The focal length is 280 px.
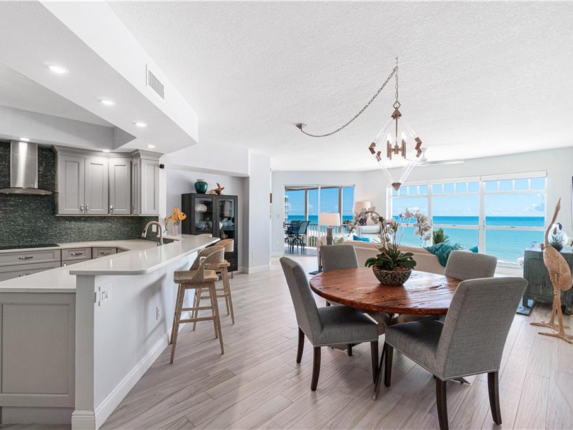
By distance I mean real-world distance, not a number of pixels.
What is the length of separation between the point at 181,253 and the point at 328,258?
1544 millimetres

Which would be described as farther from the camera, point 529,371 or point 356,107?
point 356,107

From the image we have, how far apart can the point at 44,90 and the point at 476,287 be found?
4.16m

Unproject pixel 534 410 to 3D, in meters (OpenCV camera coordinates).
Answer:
(1.62, 1.28, 1.90)

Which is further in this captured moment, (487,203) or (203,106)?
(487,203)

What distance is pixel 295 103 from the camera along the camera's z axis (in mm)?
3316

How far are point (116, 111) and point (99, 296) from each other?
5.87ft

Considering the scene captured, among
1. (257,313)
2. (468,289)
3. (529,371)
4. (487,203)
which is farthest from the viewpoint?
(487,203)

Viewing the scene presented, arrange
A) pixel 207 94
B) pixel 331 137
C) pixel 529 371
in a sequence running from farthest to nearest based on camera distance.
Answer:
pixel 331 137 → pixel 207 94 → pixel 529 371

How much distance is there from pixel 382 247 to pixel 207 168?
3743mm

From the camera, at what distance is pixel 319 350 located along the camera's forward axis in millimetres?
2034

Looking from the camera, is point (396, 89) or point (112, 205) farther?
point (112, 205)

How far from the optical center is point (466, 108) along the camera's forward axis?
353 centimetres

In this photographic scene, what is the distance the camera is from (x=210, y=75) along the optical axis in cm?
262

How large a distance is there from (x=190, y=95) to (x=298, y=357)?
2853 millimetres

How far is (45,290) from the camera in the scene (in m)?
1.68

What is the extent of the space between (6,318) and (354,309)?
2373mm

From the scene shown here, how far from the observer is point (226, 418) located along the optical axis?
5.78 feet

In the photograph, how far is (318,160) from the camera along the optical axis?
695cm

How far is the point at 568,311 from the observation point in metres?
3.67

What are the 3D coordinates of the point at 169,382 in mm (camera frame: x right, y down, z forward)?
(-891, 1275, 2131)

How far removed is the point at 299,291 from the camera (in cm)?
200

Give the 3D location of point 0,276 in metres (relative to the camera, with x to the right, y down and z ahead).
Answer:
(-3.30, 0.71, 3.18)
